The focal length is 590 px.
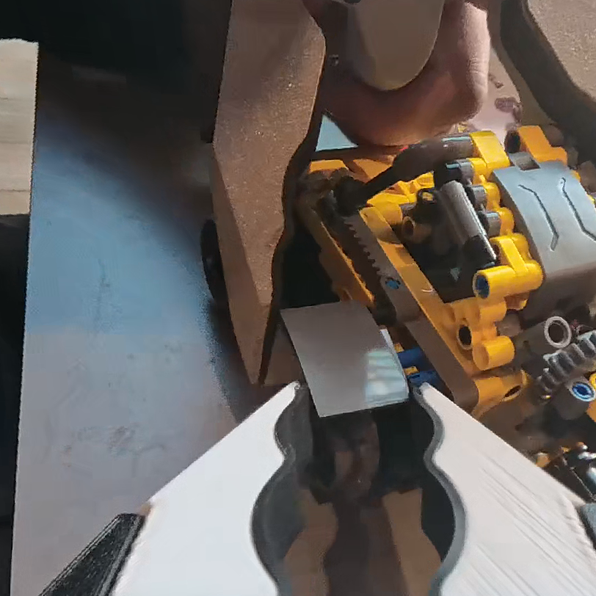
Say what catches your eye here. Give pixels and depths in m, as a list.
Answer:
- flat grey square panel [345, 357]: 0.150 m

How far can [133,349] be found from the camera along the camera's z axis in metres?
0.218

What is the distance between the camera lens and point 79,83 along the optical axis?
332 mm

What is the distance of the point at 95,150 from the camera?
29.6 cm

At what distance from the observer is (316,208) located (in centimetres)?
20.3

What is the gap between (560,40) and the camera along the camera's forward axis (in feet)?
0.556

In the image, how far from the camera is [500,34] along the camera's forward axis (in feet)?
0.657

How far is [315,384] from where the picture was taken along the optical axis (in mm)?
143

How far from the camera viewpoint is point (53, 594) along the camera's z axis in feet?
0.249
